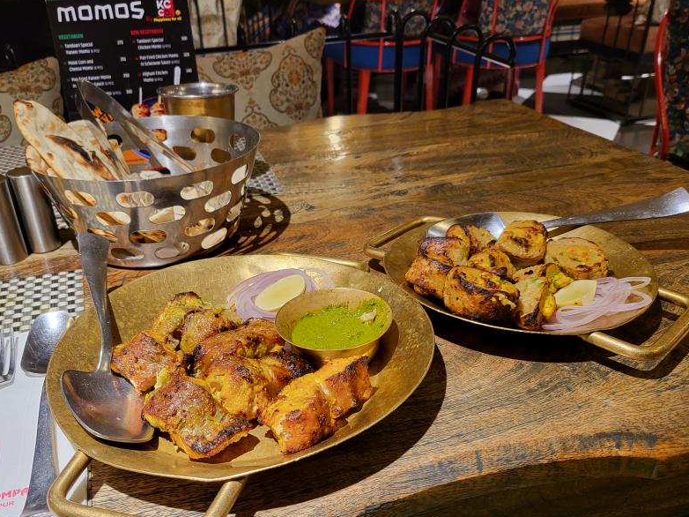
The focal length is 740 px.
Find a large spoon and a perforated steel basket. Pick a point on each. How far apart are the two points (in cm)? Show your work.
Large spoon: pixel (590, 218), depth ≈ 60.0 cm
Perforated steel basket: pixel (166, 198), depth ≈ 57.0 cm
Difference in the image plane ≈ 33.9 cm
Depth difference = 60.0 - 57.0 = 3.0 cm
Distance = √(difference in the image plane² + depth difference²) = √(33.9² + 3.0²) = 34.0 cm
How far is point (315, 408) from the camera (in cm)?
40.8
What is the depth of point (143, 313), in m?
0.523
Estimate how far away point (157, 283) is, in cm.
54.0
